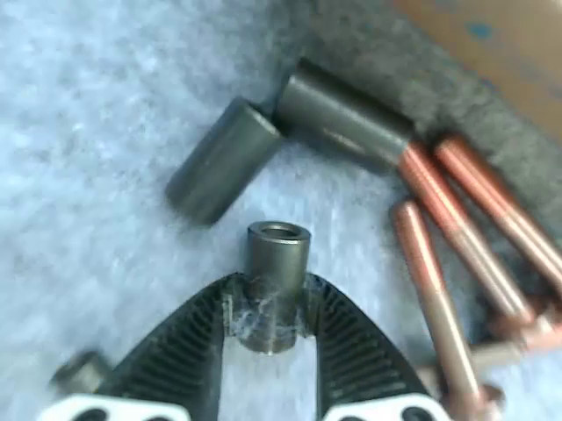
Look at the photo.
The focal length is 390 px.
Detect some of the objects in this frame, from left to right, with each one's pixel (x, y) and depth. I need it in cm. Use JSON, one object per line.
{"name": "copper bolt", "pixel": [416, 167], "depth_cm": 11.2}
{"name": "copper bolt", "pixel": [466, 398], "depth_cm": 12.2}
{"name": "copper bolt", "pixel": [468, 168], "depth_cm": 11.1}
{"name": "brown cardboard box", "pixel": [515, 46], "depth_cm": 7.6}

